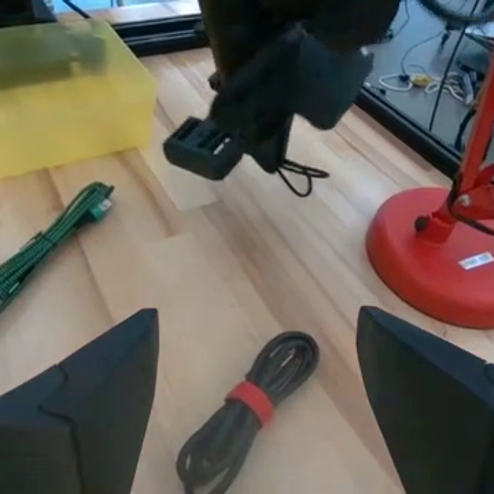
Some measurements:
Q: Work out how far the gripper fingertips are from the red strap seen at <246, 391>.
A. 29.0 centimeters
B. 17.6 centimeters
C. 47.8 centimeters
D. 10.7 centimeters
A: B
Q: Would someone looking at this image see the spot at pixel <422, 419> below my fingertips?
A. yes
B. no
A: A
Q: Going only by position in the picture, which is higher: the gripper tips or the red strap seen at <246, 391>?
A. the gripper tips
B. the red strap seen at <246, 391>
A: A
